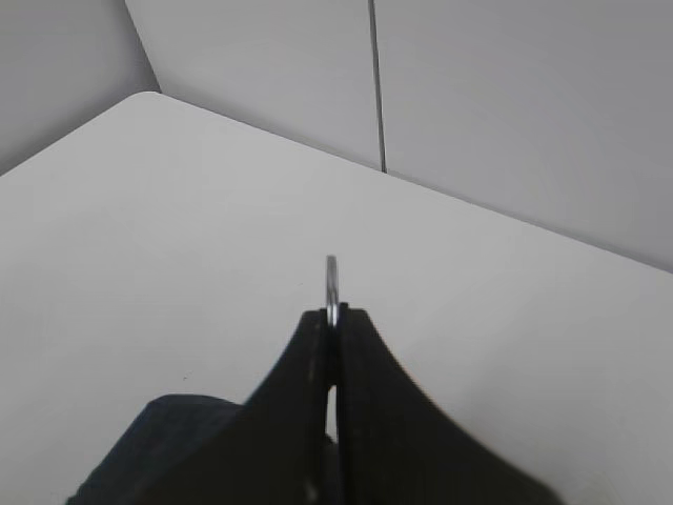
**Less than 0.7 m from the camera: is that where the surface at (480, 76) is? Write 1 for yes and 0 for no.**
1

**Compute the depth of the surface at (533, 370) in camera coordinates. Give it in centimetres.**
37.4 cm

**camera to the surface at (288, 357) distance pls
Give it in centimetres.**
9.2 cm

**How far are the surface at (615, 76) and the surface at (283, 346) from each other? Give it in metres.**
0.316 m

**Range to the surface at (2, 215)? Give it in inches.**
24.5 in

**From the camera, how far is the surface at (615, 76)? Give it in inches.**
14.0 in

